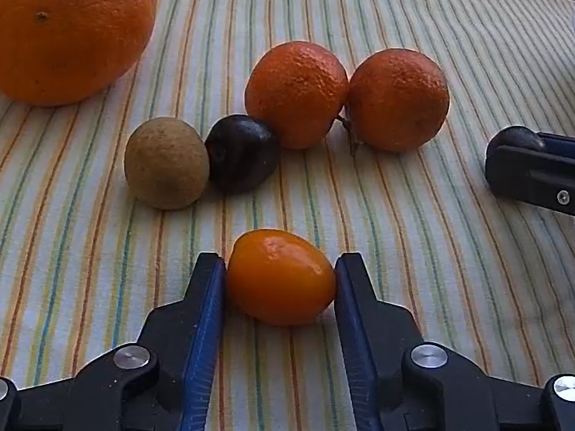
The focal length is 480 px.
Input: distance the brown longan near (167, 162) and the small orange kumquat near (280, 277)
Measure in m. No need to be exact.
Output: That's roughly 0.04 m.
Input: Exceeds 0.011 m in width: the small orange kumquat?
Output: yes
